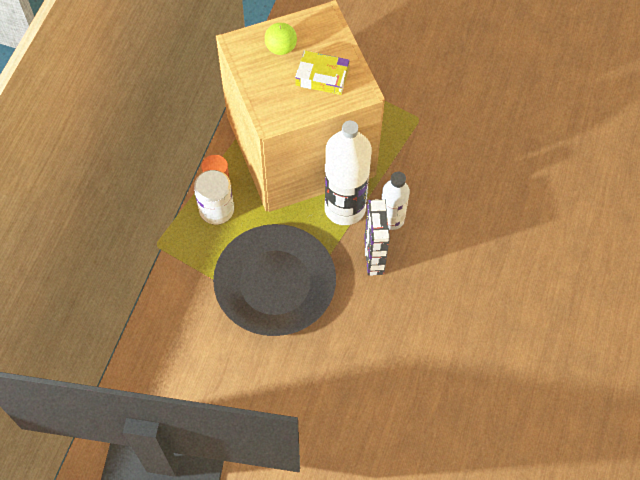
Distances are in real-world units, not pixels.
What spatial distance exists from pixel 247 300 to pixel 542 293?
0.60 metres

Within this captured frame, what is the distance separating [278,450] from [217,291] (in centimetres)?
44.5

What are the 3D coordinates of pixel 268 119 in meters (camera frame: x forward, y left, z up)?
(1.903, 0.098, 0.229)

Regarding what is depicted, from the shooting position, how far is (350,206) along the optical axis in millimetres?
2052

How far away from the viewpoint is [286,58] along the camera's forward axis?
77.42 inches

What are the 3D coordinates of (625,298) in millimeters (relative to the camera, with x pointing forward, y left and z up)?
(2055, -627, -120)

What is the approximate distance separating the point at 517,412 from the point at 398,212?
1.519 feet

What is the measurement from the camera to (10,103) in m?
1.87

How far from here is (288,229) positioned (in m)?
2.10

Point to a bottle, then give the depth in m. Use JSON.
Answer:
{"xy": [396, 199], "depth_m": 2.010}

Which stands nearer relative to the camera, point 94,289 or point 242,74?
point 242,74

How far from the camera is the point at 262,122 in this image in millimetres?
1899

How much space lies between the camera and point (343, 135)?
1.88 m

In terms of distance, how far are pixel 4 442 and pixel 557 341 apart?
1.28m

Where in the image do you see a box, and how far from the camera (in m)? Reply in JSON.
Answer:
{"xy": [322, 72], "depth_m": 1.918}

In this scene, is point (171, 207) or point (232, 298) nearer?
point (232, 298)

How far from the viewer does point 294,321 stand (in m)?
2.01

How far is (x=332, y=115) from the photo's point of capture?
1.91 metres

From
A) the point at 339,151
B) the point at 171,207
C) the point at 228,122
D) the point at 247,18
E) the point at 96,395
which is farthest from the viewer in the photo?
the point at 247,18
